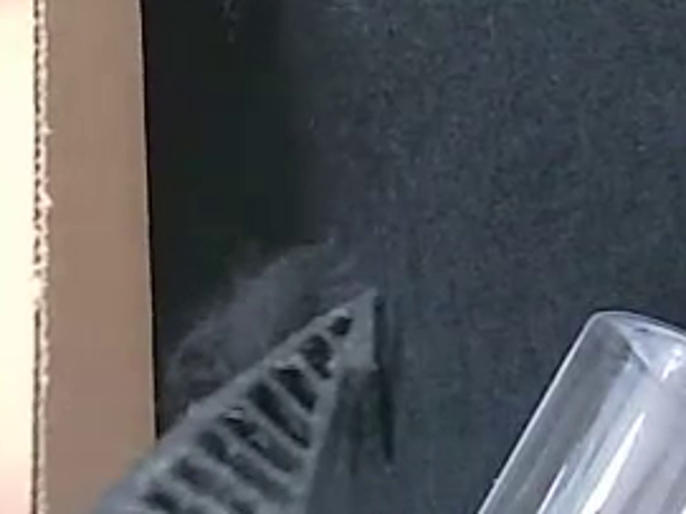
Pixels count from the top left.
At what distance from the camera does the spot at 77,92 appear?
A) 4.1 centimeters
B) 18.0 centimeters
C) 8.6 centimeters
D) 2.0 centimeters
B)
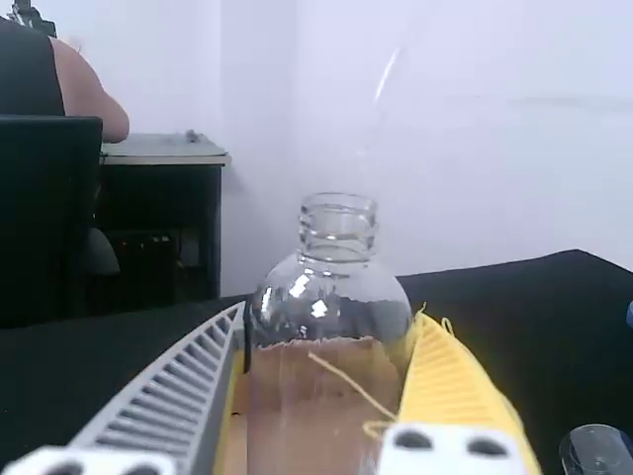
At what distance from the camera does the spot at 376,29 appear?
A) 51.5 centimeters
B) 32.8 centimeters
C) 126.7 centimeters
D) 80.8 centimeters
C)
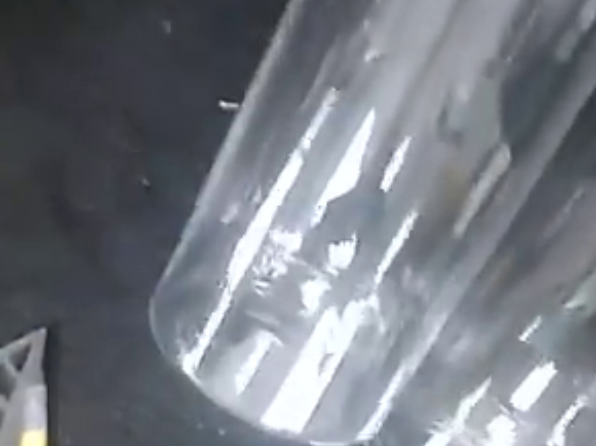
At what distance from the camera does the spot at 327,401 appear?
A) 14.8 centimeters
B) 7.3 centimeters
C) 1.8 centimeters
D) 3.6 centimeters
A)
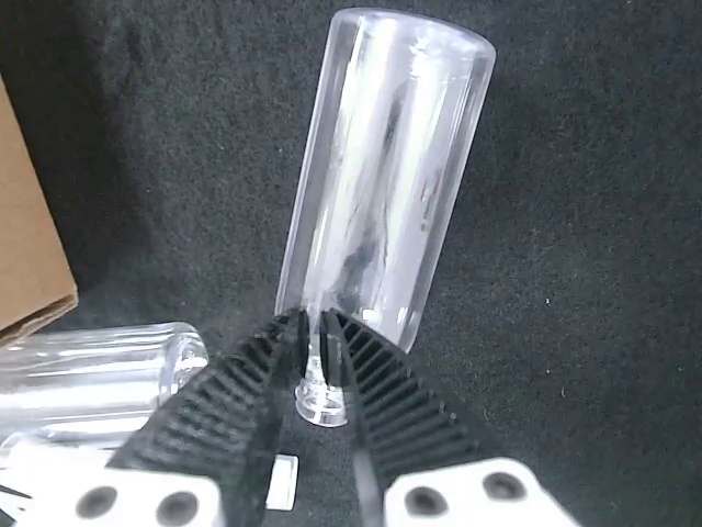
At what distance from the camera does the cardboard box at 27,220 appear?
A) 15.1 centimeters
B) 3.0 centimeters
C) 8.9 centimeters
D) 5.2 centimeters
A)
